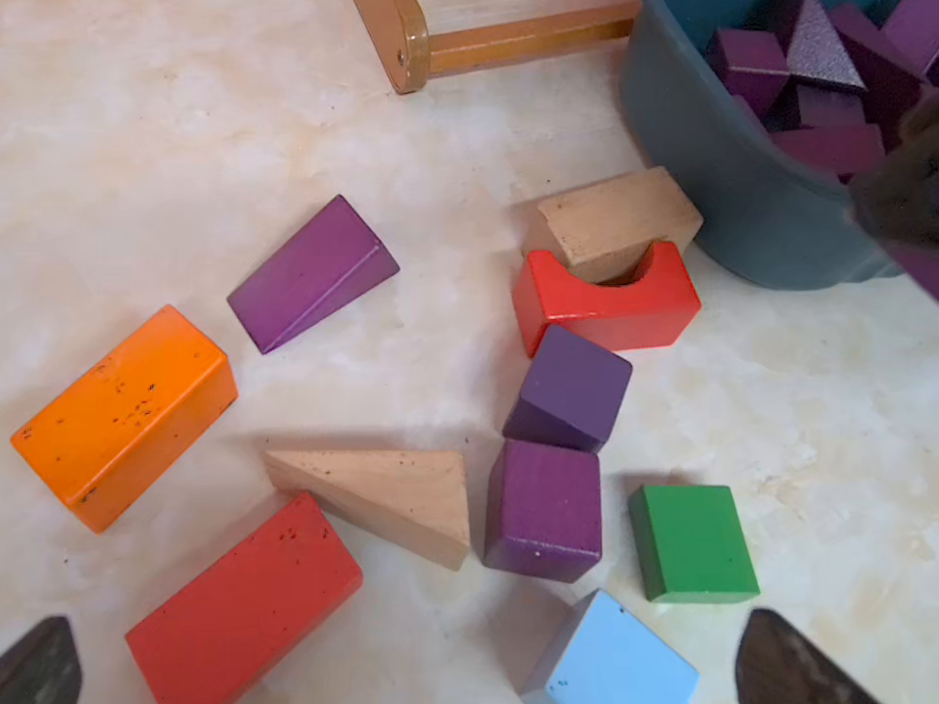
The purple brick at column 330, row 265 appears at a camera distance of 242 millimeters.
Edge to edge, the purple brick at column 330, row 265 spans 32 millimeters.
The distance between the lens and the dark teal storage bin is 229 millimeters.
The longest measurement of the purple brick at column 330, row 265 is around 59 millimeters.
